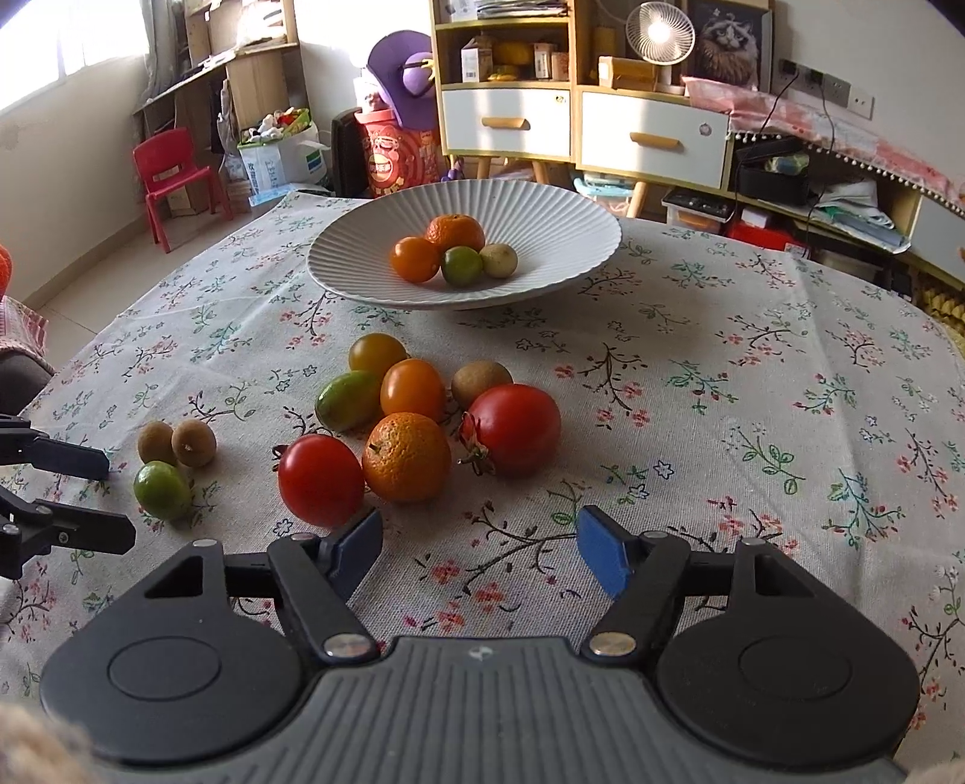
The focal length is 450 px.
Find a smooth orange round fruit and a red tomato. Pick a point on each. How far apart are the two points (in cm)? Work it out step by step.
Smooth orange round fruit: pixel (407, 458), depth ≈ 16.3 cm
Red tomato: pixel (511, 426), depth ≈ 17.0 cm
Difference in the image plane ≈ 4.0 cm
Depth difference = 17.0 - 16.3 = 0.7 cm
Total distance = sqrt(difference in the image plane^2 + depth difference^2) = sqrt(4.0^2 + 0.7^2) = 4.1 cm
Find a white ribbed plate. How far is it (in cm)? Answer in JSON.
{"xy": [558, 232], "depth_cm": 30.3}
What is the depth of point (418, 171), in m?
1.284
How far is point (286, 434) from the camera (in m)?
0.215
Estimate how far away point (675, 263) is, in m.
0.311
